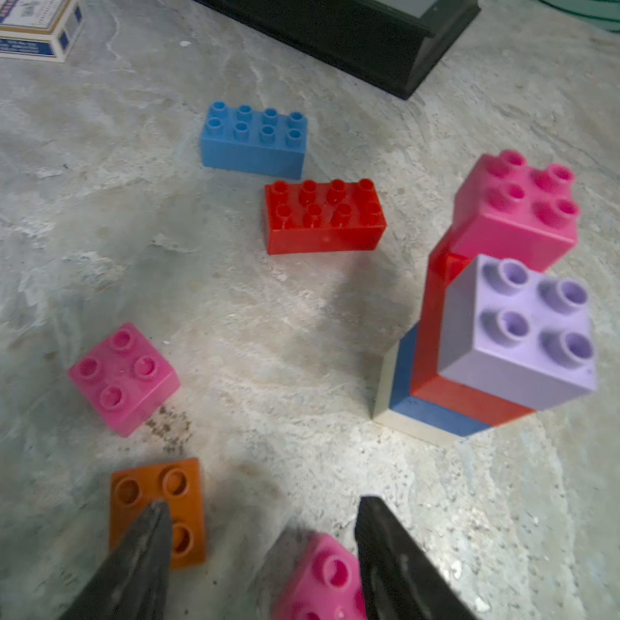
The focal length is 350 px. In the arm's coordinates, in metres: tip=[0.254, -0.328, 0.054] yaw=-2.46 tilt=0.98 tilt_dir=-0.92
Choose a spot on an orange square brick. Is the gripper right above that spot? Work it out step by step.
Orange square brick: pixel (170, 481)
Spot straight below the gripper: (257, 515)
Gap right in the image ~ -0.031 m
Gap up in the image ~ 0.010 m
Image right, in the arm's axes = (cos(yaw), sin(yaw)) = (cos(-2.46), sin(-2.46)) = (-0.777, -0.630)
Image up, in the arm's axes = (-sin(yaw), cos(yaw)) = (0.630, -0.777)
Move = gap right * image right + gap up * image up = -0.031 * (-0.777, -0.630) + 0.010 * (0.630, -0.777) = (0.030, 0.012) m
New position = tip + move = (0.254, -0.328) + (0.030, 0.012) = (0.284, -0.316) m
Length of the move = sqrt(0.030**2 + 0.012**2) = 0.032 m
Lined up (within 0.02 m)? 0.032 >= 0.02, so no
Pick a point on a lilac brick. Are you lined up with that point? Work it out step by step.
Lilac brick: pixel (518, 352)
Spot straight below the gripper: (257, 515)
Gap right in the image ~ 0.066 m
Gap up in the image ~ 0.033 m
Image right, in the arm's axes = (cos(yaw), sin(yaw)) = (cos(-2.46), sin(-2.46)) = (-0.777, -0.630)
Image up, in the arm's axes = (-sin(yaw), cos(yaw)) = (0.630, -0.777)
Move = gap right * image right + gap up * image up = 0.066 * (-0.777, -0.630) + 0.033 * (0.630, -0.777) = (-0.030, -0.067) m
New position = tip + move = (0.254, -0.328) + (-0.030, -0.067) = (0.224, -0.395) m
Length of the move = sqrt((-0.030)**2 + (-0.067)**2) = 0.073 m
Lined up (within 0.02 m)? 0.073 >= 0.02, so no
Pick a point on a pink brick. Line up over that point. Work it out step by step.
Pink brick: pixel (125, 377)
Spot straight below the gripper: (257, 515)
Gap right in the image ~ -0.053 m
Gap up in the image ~ 0.046 m
Image right, in the arm's axes = (cos(yaw), sin(yaw)) = (cos(-2.46), sin(-2.46)) = (-0.777, -0.630)
Image up, in the arm's axes = (-sin(yaw), cos(yaw)) = (0.630, -0.777)
Move = gap right * image right + gap up * image up = -0.053 * (-0.777, -0.630) + 0.046 * (0.630, -0.777) = (0.070, -0.002) m
New position = tip + move = (0.254, -0.328) + (0.070, -0.002) = (0.324, -0.330) m
Length of the move = sqrt(0.070**2 + (-0.002)**2) = 0.070 m
Lined up already (within 0.02 m)? 0.070 >= 0.02, so no
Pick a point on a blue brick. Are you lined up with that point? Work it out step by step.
Blue brick: pixel (249, 140)
Spot straight below the gripper: (257, 515)
Gap right in the image ~ -0.006 m
Gap up in the image ~ 0.184 m
Image right, in the arm's axes = (cos(yaw), sin(yaw)) = (cos(-2.46), sin(-2.46)) = (-0.777, -0.630)
Image up, in the arm's axes = (-sin(yaw), cos(yaw)) = (0.630, -0.777)
Move = gap right * image right + gap up * image up = -0.006 * (-0.777, -0.630) + 0.184 * (0.630, -0.777) = (0.121, -0.139) m
New position = tip + move = (0.254, -0.328) + (0.121, -0.139) = (0.375, -0.467) m
Length of the move = sqrt(0.121**2 + (-0.139)**2) = 0.184 m
Lined up (within 0.02 m)? 0.184 >= 0.02, so no
